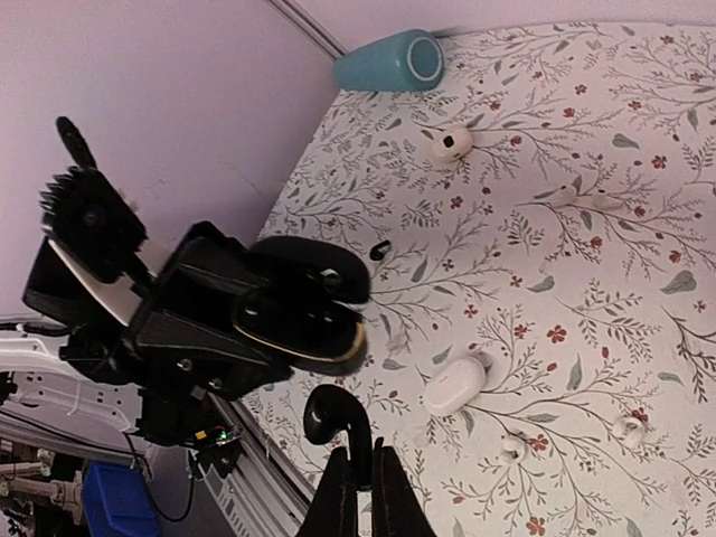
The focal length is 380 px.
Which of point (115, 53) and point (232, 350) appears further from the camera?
point (115, 53)

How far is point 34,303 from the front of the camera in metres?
0.182

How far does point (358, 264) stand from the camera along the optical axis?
0.132 meters

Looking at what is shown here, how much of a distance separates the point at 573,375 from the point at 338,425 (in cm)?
26.7

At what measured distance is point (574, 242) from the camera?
321 millimetres

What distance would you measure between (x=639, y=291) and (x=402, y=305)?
0.828 feet

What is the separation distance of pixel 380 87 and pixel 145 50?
1.413ft

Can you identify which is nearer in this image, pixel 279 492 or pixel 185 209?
pixel 279 492

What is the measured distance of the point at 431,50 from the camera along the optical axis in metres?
0.504

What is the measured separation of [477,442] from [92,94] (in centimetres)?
74.9

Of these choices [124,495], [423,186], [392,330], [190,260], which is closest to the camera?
[190,260]

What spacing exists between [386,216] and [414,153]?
0.100 m

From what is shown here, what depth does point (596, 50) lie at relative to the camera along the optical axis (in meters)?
0.367

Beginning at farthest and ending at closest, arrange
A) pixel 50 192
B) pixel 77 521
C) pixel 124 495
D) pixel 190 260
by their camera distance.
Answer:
1. pixel 77 521
2. pixel 124 495
3. pixel 190 260
4. pixel 50 192

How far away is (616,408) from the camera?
0.242 m

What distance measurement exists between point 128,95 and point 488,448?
0.738m

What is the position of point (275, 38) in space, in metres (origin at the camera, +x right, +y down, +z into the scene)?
(-0.173, -0.473, 0.683)

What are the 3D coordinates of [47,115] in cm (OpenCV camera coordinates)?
(-52.3, -25.3, 45.6)

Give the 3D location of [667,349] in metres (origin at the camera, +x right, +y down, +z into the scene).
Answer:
(0.246, 0.066, 0.231)

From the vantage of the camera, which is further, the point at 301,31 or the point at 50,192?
the point at 301,31

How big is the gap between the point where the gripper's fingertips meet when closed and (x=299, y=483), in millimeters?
399

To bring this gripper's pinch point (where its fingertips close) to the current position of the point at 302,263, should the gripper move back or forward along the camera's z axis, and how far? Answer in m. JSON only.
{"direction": "forward", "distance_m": 0.042}

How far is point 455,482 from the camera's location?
30.5 cm

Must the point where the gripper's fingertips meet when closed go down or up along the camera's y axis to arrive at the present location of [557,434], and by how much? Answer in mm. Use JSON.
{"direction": "down", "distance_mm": 87}

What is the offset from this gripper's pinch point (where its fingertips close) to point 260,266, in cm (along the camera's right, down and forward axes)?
(-4.0, -5.2, 5.3)

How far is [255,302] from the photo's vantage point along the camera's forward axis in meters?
0.136

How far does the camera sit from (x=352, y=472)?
3.29 inches
